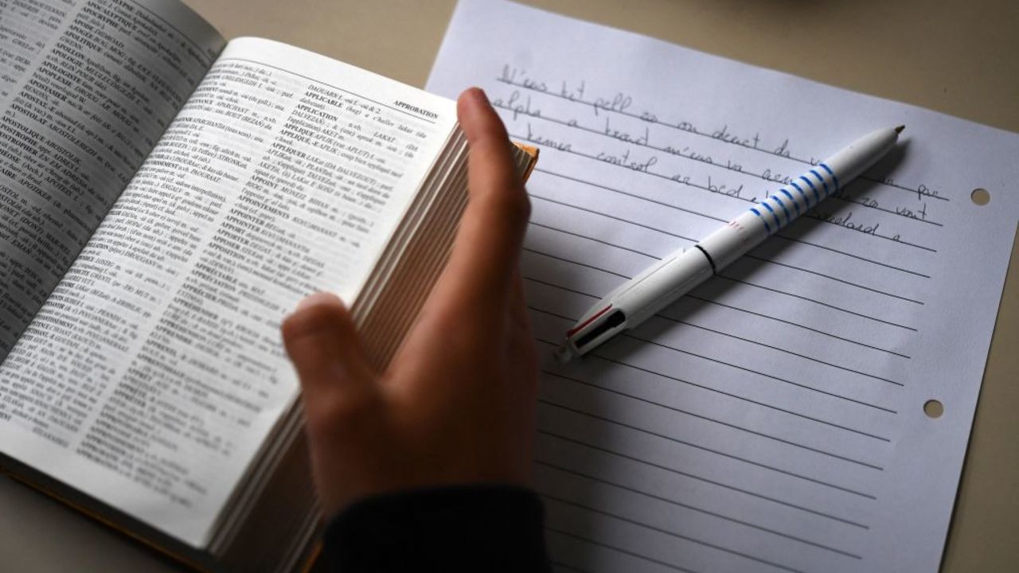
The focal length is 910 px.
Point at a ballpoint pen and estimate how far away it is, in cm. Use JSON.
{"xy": [720, 247], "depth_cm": 30.6}
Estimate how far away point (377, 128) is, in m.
0.282
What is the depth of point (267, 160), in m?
0.281
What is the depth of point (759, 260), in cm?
31.4
